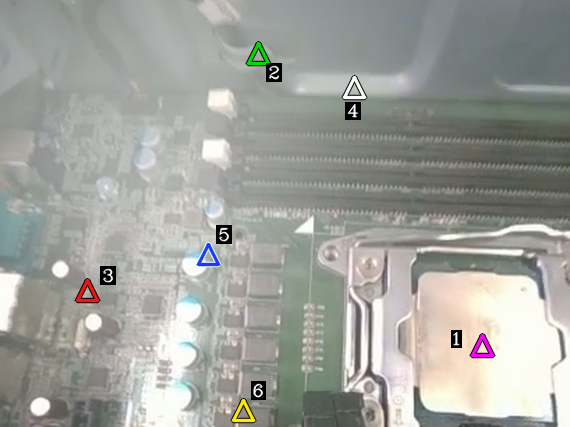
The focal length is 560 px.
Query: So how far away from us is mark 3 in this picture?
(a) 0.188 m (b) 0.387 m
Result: a
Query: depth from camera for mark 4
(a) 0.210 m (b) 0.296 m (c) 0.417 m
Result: a
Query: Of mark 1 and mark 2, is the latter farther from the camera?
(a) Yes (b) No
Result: a
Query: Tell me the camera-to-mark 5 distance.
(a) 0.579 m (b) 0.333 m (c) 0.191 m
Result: c
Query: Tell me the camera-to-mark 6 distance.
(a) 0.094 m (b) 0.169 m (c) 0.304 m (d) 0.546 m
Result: b
